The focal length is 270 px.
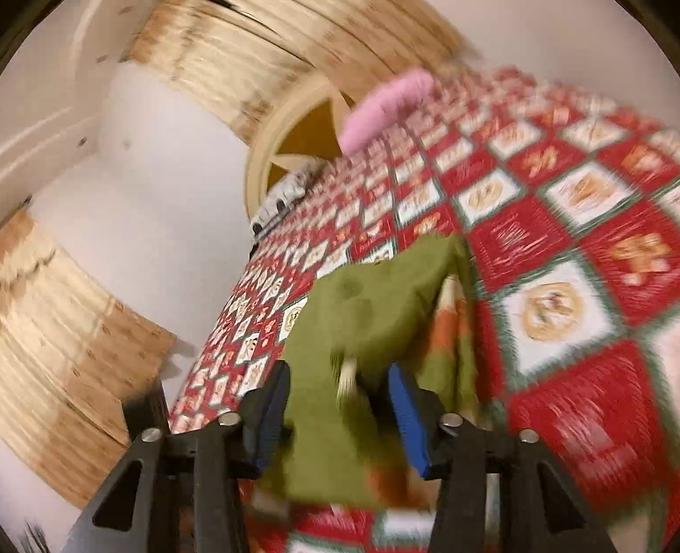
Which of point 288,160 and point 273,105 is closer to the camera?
point 273,105

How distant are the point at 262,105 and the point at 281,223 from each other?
83.0 cm

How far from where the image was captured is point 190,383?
87.7cm

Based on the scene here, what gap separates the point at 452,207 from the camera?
12.81 inches

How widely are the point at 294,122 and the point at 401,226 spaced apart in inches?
57.73

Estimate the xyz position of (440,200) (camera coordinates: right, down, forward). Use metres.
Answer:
(0.141, -0.108, 0.355)

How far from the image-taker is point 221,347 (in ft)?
2.548

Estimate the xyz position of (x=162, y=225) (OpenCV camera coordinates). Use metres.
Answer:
(-1.604, -0.495, 2.056)

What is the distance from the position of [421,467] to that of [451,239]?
22.6 centimetres

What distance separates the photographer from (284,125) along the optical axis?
1515mm

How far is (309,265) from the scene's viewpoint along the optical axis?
603 millimetres

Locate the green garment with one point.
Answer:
(371, 311)

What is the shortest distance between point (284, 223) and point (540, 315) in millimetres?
1394

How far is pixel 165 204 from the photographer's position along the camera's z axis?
2.083 m

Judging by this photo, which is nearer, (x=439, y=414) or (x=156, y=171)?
(x=439, y=414)

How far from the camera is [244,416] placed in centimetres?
7.5

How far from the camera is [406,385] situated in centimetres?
9.5
